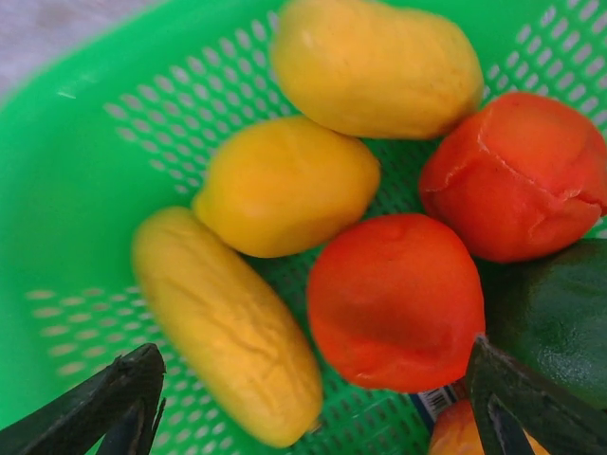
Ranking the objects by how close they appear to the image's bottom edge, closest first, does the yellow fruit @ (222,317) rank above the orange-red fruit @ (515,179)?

yes

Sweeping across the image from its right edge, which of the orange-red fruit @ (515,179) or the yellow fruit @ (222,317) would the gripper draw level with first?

the orange-red fruit

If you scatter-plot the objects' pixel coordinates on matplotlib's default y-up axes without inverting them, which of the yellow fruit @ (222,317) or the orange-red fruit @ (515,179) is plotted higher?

the yellow fruit

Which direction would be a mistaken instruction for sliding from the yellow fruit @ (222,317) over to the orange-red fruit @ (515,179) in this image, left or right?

left

